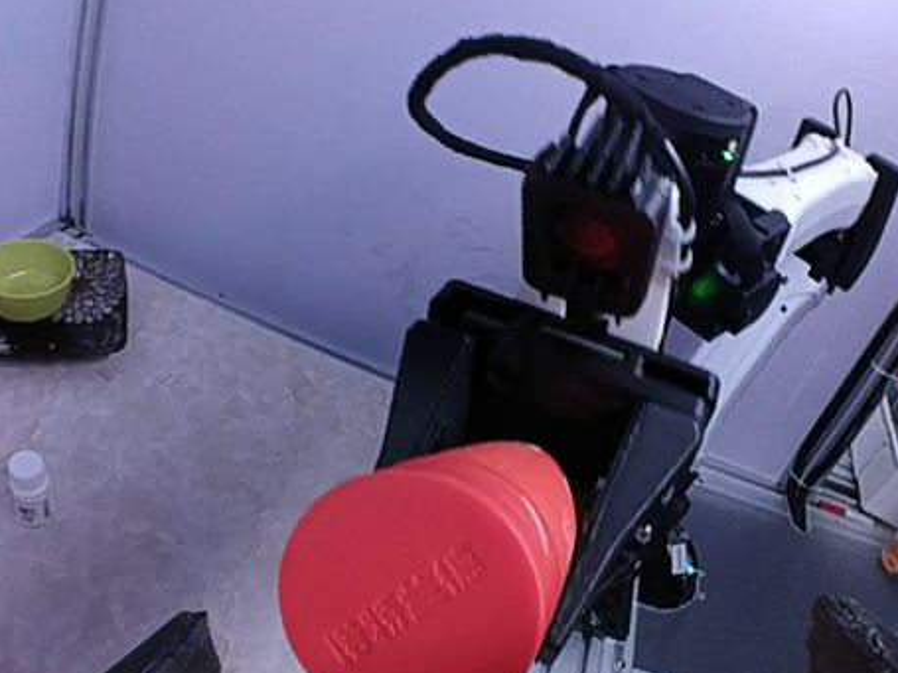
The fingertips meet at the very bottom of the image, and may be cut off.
Is the target, the red disc @ (417, 604), left or right of where the fingers are? Left
